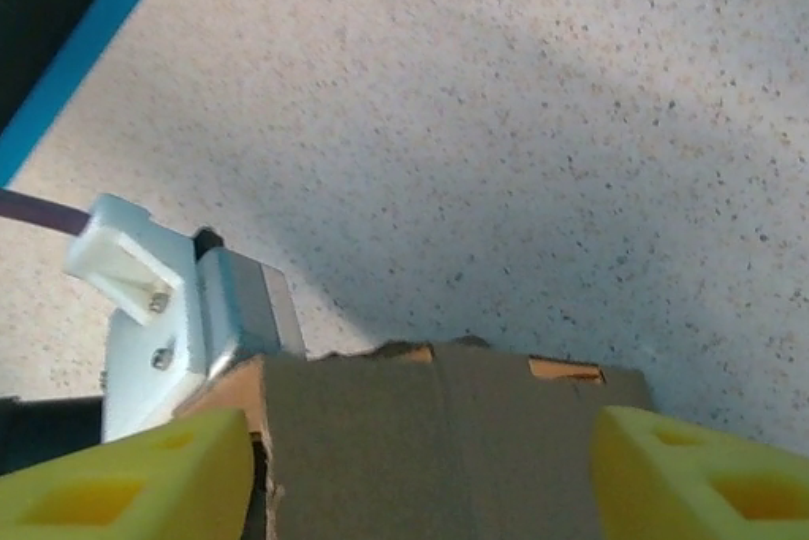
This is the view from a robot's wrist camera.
1. what sideways move puts the gripper in line with the cardboard at (396, 464)? Tell me briefly.
Roughly 0.5 cm left for the cardboard at (396, 464).
2. Figure out if the end effector must move up or down in its own image frame to point at the cardboard at (396, 464). Answer in a sentence.
The gripper should go down.
